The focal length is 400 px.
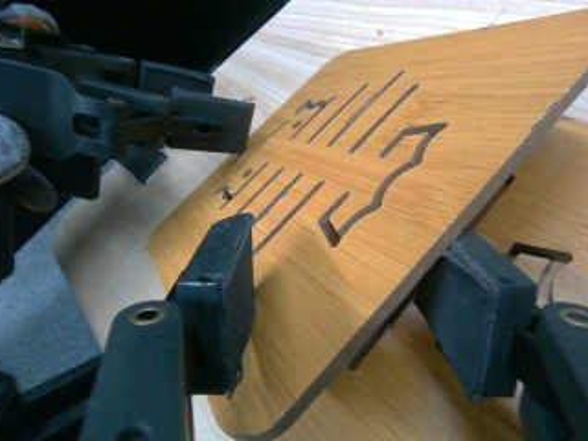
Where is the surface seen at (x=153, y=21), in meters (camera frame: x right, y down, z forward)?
(-0.409, -0.582, 1.166)

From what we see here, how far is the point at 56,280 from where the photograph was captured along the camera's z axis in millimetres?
1264

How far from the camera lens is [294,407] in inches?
2.84

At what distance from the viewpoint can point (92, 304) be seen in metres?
0.20

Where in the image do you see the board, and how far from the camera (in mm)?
[427, 118], 103 mm

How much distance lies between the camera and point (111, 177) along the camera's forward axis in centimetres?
25.1

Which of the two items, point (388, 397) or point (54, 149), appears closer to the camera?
point (388, 397)

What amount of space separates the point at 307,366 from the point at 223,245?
2.9cm

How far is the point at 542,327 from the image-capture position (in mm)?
62

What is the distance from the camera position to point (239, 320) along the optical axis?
3.08 inches

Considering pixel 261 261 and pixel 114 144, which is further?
pixel 114 144

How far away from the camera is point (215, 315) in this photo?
0.07 metres

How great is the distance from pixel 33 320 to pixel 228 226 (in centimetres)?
137.8

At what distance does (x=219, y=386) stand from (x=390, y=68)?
13.4 centimetres

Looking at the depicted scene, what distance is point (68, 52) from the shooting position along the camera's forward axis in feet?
0.61

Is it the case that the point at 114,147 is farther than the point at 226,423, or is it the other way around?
the point at 114,147

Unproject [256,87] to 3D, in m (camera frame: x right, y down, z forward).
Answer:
(-0.022, -0.079, 0.236)

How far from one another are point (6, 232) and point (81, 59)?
8.6 cm
